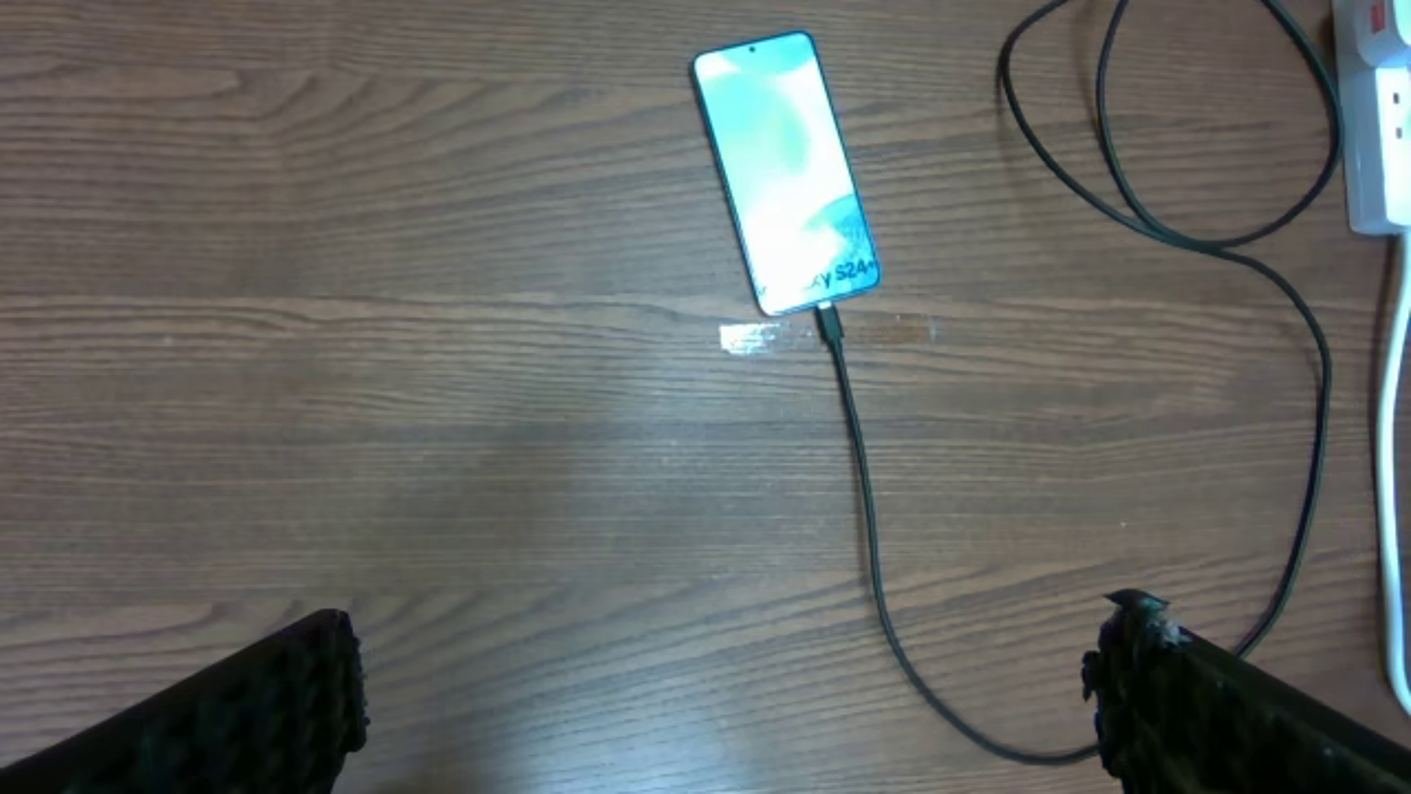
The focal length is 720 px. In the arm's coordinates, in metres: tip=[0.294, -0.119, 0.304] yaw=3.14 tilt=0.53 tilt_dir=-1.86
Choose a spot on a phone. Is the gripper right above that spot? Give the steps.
Phone: at (766, 106)
Spot straight below the gripper: (615, 484)
Error right in the image ≈ 0.084 m
Error up in the image ≈ 0.217 m
Image right, in the arm's axes = (cos(yaw), sin(yaw)) = (cos(3.14), sin(3.14)) = (-1.000, 0.002)
Image up, in the arm's axes = (-sin(yaw), cos(yaw)) = (-0.002, -1.000)
Move = error right × image right + error up × image up = 0.084 × (-1.000, 0.002) + 0.217 × (-0.002, -1.000) = (-0.084, -0.217) m
Goal = tip + move = (0.294, -0.119) + (-0.084, -0.217) = (0.210, -0.336) m
Distance to move = √((-0.084)² + (-0.217)²) = 0.233 m
Lined up (within 0.02 m)? 0.233 ≥ 0.02, so no
